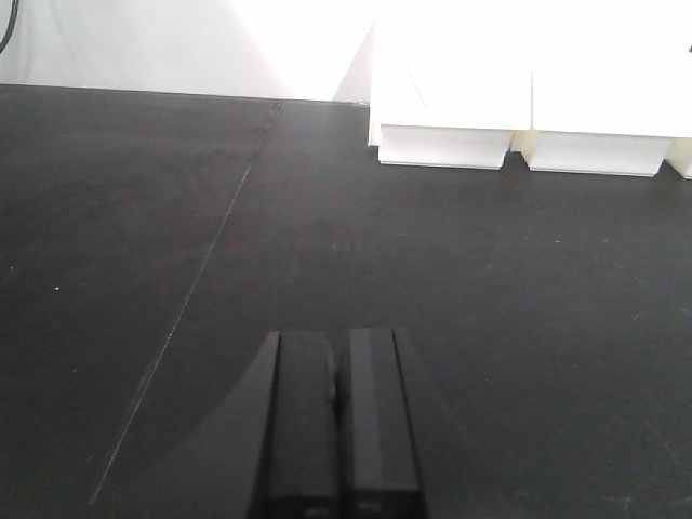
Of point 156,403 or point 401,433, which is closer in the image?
point 401,433

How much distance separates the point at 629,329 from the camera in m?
0.360

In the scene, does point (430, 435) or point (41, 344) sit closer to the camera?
point (430, 435)

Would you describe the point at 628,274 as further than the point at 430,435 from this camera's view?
Yes

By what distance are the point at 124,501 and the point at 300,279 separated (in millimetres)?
326

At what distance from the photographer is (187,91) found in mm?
751

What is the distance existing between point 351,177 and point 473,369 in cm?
26.2

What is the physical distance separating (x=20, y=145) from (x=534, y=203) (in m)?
0.530

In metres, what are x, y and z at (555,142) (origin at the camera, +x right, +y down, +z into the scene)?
(0.215, -0.091, 0.528)

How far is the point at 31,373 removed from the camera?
30.6cm

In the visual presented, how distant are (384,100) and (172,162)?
226mm

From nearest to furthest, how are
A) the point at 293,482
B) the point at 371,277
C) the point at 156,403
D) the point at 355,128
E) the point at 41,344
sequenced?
the point at 293,482 → the point at 156,403 → the point at 41,344 → the point at 371,277 → the point at 355,128

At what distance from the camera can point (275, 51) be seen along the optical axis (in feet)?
2.359

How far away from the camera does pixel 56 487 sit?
248mm

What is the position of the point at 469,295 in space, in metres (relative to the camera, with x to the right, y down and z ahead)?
(0.095, 0.043, 0.382)

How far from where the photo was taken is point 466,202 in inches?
19.59

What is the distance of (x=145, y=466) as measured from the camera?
0.260 m

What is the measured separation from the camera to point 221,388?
30.3 centimetres

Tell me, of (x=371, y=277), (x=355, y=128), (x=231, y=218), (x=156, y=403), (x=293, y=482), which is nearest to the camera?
(x=293, y=482)

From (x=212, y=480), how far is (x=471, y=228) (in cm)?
41.3

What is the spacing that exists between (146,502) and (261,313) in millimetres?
296

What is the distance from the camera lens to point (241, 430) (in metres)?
0.080

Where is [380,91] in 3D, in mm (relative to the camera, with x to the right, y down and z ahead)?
(44, -143, 536)
